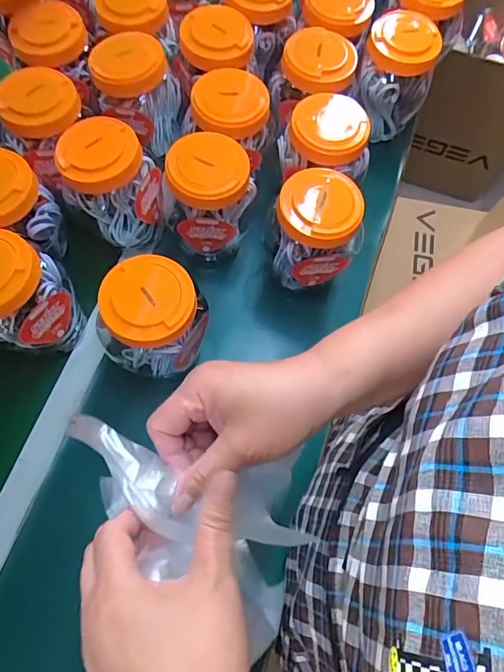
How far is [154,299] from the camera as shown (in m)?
0.46

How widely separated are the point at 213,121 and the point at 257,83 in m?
0.08

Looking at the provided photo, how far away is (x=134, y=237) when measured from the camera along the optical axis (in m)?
0.63

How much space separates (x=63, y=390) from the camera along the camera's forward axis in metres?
0.62

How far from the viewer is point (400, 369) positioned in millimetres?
308

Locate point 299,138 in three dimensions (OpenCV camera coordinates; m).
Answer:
(0.056, -0.233, 0.560)

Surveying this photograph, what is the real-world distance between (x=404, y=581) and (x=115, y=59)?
630 millimetres

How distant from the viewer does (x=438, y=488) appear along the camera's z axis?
19.8cm

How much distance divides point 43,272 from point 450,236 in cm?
117.4

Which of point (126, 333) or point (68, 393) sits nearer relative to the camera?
point (126, 333)

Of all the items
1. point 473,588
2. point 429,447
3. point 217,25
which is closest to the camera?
point 473,588

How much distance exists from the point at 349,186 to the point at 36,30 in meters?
0.45

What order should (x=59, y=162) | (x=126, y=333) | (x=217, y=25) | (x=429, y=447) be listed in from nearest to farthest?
(x=429, y=447) → (x=126, y=333) → (x=59, y=162) → (x=217, y=25)

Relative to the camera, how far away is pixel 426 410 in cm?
23.8

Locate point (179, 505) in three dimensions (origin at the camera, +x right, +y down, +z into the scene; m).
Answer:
(-0.045, 0.105, 0.294)

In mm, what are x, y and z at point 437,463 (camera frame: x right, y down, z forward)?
(79, 55, 203)

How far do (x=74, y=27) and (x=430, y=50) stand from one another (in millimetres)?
468

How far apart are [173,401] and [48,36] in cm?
55.7

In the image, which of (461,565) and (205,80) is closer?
(461,565)

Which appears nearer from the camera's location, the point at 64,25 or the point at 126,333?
the point at 126,333

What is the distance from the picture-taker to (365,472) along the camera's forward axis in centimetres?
35.4

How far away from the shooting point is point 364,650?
0.22m

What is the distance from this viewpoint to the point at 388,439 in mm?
358
